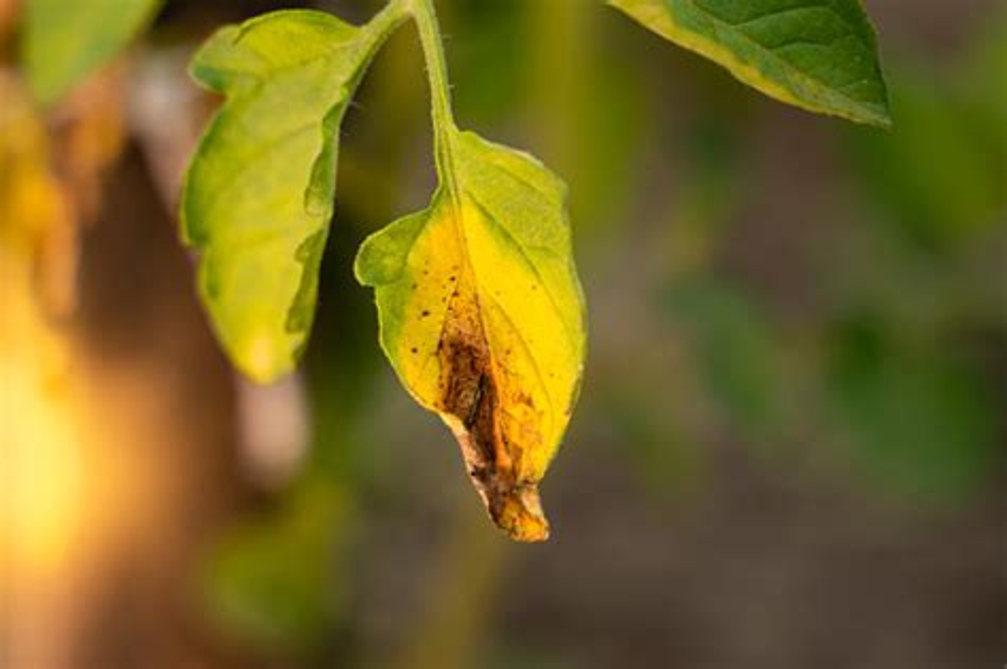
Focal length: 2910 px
The longest side of the green leaflet at (x=485, y=319) is approximately 5 centimeters.
Seen from the camera, the green leaflet at (x=485, y=319) lies at a depth of 36 centimeters.
